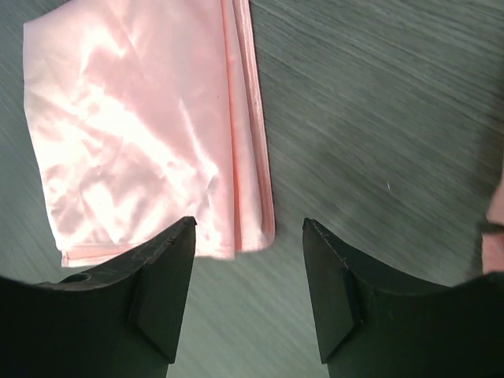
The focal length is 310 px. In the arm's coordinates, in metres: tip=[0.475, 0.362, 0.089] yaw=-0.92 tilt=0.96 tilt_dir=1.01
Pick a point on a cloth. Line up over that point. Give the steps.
Cloth: pixel (144, 106)
Going straight down, the gripper lands at: (292, 215)
Offset right in the picture ≈ -0.133 m
Offset up in the picture ≈ 0.088 m
Picture right, in the arm's axes = (cos(yaw), sin(yaw)) = (cos(-0.92), sin(-0.92)) = (0.606, -0.796)
Picture up, in the arm's axes = (-sin(yaw), cos(yaw)) = (0.796, 0.606)
Move = offset right · picture right + offset up · picture up = -0.133 · (0.606, -0.796) + 0.088 · (0.796, 0.606) = (-0.011, 0.159) m
Goal = tip + move = (0.475, 0.362) + (-0.011, 0.159) = (0.464, 0.521) m
Length of the move = √((-0.011)² + 0.159²) = 0.159 m
Lined up to begin with (within 0.02 m)? 0.159 ≥ 0.02, so no
